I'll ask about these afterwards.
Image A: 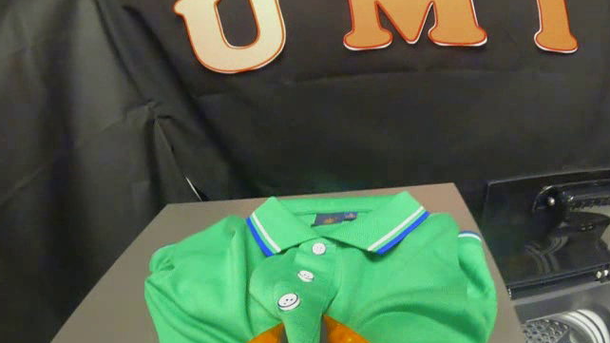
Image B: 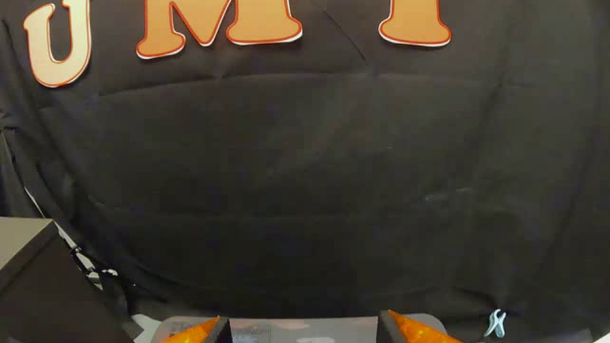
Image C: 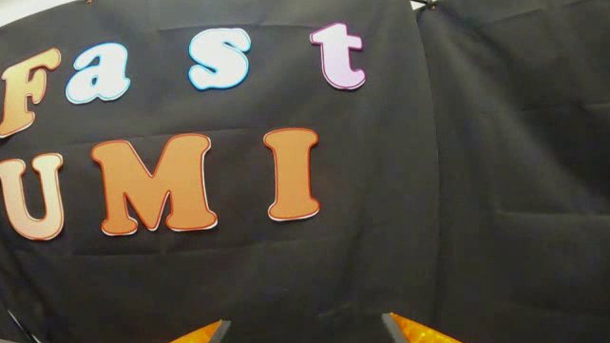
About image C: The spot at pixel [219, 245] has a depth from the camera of 0.914 m.
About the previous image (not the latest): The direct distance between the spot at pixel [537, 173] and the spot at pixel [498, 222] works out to 0.203 m.
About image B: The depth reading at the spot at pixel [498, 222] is 0.763 m.
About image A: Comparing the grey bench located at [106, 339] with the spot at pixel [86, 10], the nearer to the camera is the grey bench located at [106, 339].
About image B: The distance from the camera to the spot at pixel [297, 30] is 0.601 m.
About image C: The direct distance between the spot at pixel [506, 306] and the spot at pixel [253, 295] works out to 0.895 m.
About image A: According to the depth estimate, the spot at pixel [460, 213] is 0.305 m from the camera.
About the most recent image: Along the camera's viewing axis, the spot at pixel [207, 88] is 0.902 m out.
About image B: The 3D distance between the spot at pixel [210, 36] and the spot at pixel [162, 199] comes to 0.512 m.
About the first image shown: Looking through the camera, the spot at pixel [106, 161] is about 0.746 m away.
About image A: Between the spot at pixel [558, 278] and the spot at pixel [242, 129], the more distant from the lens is the spot at pixel [242, 129].
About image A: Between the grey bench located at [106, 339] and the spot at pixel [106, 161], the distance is 0.699 m.
